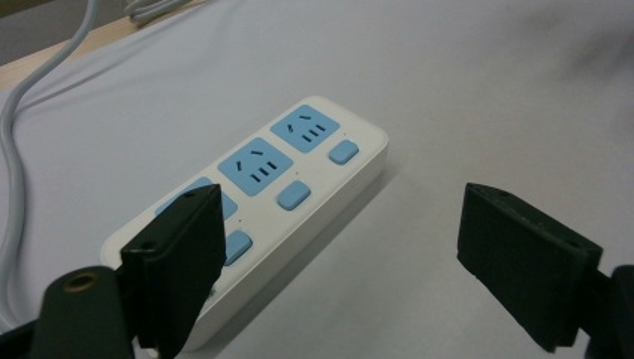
> Compute the depth of the power strip located at column 299, row 172 in camera coordinates. Use mm. Use a full sentence.
Seen from the camera, the power strip located at column 299, row 172 lies at a depth of 189 mm.
> From this vantage point, how far off is pixel column 272, row 168, in mm? Use a full sentence.
The distance between the lens and pixel column 272, row 168 is 193 mm.
> For the log: distance between pixel column 410, row 94 and the power strip located at column 299, row 172, in mm? Use a full sentence.
The distance from pixel column 410, row 94 to the power strip located at column 299, row 172 is 141 mm.
> Which one is closer to the lens, pixel column 202, row 53 or pixel column 503, row 105, in this image? Use a full sentence.
Looking at pixel column 202, row 53 and pixel column 503, row 105, what sits nearer the lens is pixel column 503, row 105.
> Does pixel column 410, row 94 lie beyond 550 mm of the camera?
No.
> Measure pixel column 202, row 53 to pixel column 271, row 258, straight line. Use mm. Use a full sentence.
Measured point to point, pixel column 202, row 53 and pixel column 271, row 258 are 252 mm apart.
> distance camera pixel column 271, row 258
Use mm. Use a full sentence.
The estimated depth of pixel column 271, row 258 from the camera is 165 mm.
> Give me the range from the camera to pixel column 401, row 226. Use mm. Use a full sentence.
The z-distance from the camera to pixel column 401, row 226 is 199 mm.
